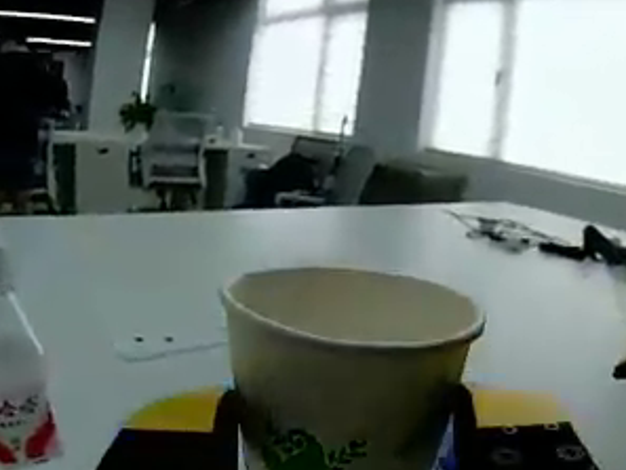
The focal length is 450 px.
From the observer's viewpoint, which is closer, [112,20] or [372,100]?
[372,100]

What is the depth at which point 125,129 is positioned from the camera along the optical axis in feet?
10.932

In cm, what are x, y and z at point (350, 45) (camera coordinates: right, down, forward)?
(30.7, -156.3, 345.0)

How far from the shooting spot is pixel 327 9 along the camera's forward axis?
11.913 feet

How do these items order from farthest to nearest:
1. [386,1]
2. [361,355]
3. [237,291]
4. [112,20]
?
[112,20] > [386,1] > [237,291] > [361,355]

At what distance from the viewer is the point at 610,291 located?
0.749 meters

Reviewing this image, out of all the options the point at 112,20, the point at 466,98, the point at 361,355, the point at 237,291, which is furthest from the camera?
the point at 112,20

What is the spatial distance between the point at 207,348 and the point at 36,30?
6.023 metres

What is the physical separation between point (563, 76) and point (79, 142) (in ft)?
10.021

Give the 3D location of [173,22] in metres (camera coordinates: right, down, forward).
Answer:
(-2.038, -3.017, 5.681)

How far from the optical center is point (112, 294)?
0.543 meters

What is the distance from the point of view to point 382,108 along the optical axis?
316.9 cm

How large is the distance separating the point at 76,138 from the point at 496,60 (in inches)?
111.34

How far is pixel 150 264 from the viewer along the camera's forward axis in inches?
26.50

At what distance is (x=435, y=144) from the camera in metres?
2.915

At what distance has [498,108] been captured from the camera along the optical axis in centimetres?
250.3

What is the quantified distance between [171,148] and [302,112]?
1.341 m

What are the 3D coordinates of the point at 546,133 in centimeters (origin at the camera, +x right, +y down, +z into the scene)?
(134.0, -56.4, 226.5)

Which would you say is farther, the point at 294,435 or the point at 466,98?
the point at 466,98

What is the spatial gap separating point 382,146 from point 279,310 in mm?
3170

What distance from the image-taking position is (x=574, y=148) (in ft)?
7.017

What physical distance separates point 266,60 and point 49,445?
4.563m

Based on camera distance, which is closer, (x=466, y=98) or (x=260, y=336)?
(x=260, y=336)
